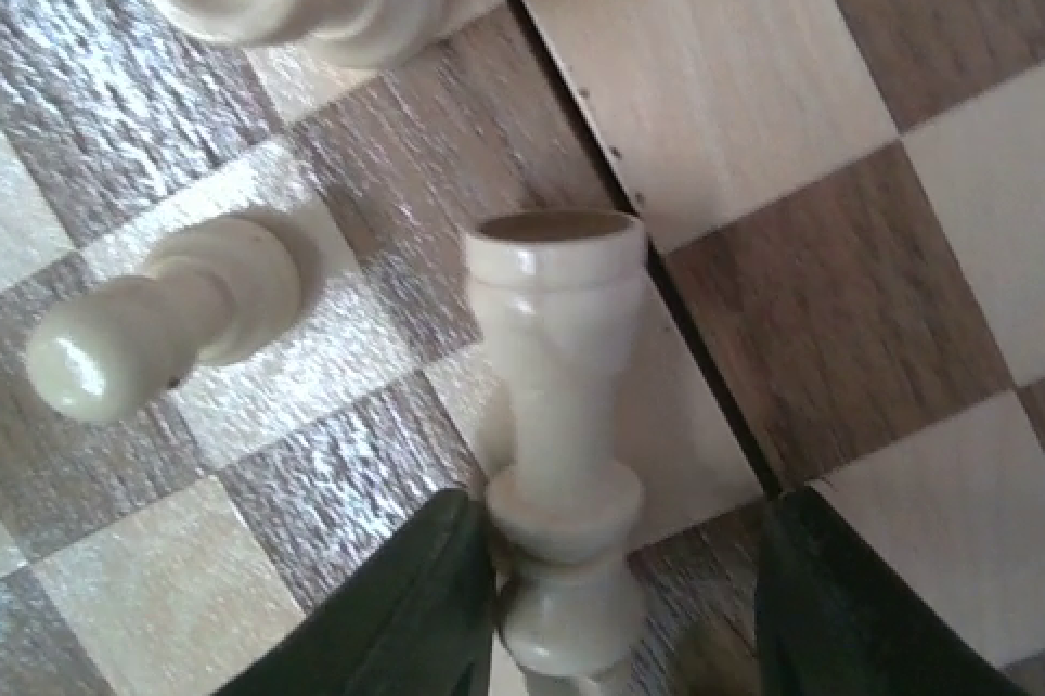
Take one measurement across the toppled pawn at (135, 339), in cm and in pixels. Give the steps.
True size ≈ 2.8 cm
Endpoints: (42, 397), (285, 249)
Size in pixels = √((285 - 42)² + (397 - 249)²) = 285 px
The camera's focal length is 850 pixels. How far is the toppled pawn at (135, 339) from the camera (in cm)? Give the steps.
Distance from the camera = focal length × true size / size in pixels = 850 × 2.8 / 285 = 8.4 cm
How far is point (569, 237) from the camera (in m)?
0.08
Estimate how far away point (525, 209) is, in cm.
9.2
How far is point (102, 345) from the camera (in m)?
0.07
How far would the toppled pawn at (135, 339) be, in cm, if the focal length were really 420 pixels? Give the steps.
Distance from the camera = focal length × true size / size in pixels = 420 × 2.8 / 285 = 4.1 cm
